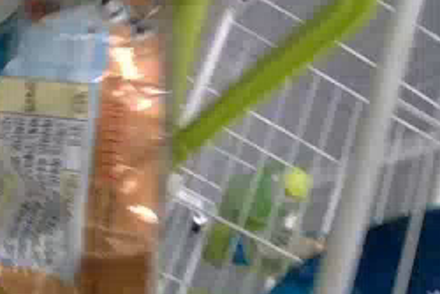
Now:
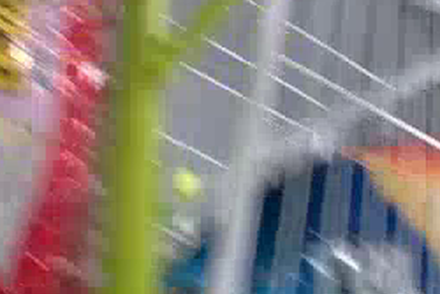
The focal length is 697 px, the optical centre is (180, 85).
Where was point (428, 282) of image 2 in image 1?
out of view
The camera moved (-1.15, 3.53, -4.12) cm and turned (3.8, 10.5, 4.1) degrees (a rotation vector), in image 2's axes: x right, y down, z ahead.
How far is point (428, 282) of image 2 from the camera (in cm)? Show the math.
In image 1: out of view, so can't triangulate
Estimated depth ≈ 37.5 cm
